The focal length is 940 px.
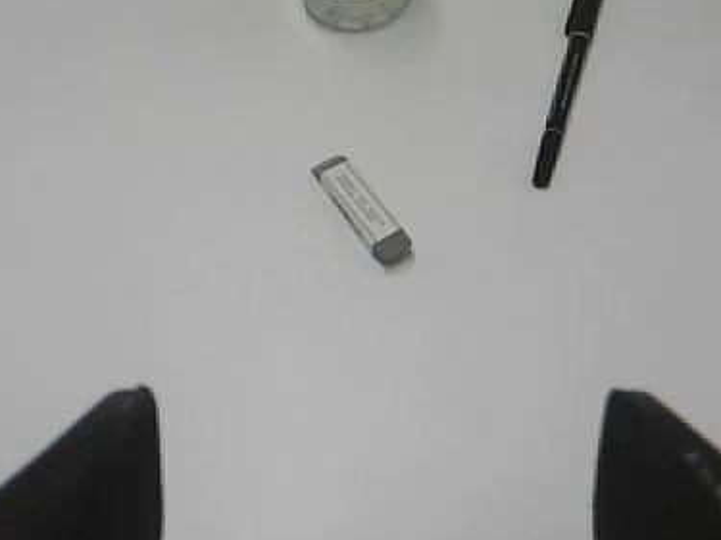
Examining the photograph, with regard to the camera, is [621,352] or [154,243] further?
[154,243]

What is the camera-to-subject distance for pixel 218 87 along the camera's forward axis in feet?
1.518

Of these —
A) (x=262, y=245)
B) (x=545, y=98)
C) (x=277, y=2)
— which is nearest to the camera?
(x=262, y=245)

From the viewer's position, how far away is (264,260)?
406 millimetres

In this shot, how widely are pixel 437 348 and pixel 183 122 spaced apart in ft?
0.561

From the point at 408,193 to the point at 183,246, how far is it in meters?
0.102

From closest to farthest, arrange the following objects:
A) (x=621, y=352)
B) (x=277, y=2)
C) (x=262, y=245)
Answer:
1. (x=621, y=352)
2. (x=262, y=245)
3. (x=277, y=2)

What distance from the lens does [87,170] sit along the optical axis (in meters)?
0.439

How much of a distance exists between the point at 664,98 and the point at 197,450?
0.265 meters

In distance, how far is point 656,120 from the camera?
1.433 ft

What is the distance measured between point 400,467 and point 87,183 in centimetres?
19.7

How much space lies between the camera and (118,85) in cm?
46.7

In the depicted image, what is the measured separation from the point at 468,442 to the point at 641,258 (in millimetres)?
111

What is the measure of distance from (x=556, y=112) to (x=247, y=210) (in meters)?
0.149

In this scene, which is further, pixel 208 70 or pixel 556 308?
pixel 208 70

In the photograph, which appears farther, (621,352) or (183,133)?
(183,133)

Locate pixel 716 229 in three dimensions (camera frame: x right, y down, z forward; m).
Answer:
(0.150, -0.017, 0.403)

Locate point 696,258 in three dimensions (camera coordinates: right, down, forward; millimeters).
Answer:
(140, -5, 396)

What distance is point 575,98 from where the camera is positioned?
1.462 feet

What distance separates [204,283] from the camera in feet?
1.316

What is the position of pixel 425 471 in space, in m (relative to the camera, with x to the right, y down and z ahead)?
(0.024, 0.074, 0.353)

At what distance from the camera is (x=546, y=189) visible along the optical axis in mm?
419

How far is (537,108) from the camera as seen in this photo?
44.4 centimetres
